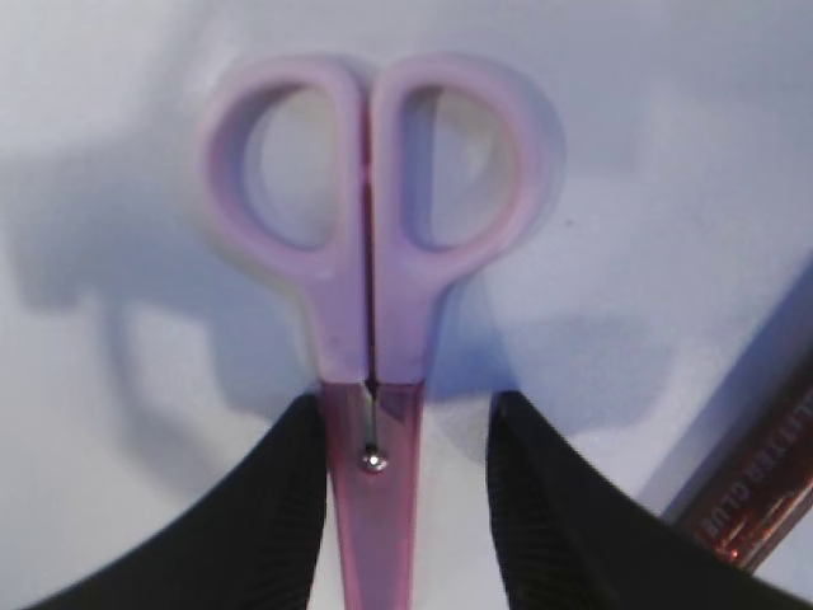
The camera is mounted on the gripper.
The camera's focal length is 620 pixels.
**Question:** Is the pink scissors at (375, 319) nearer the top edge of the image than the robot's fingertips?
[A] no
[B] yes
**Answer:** [B] yes

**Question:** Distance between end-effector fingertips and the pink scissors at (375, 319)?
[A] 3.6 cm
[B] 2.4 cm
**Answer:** [B] 2.4 cm

